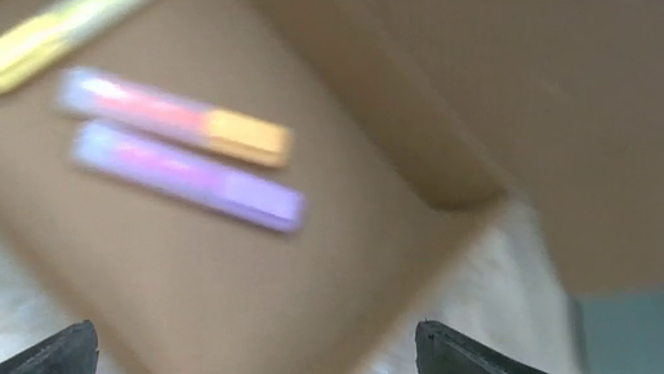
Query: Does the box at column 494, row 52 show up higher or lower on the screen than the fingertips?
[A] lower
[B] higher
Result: B
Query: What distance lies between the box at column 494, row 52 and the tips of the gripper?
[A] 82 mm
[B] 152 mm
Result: B
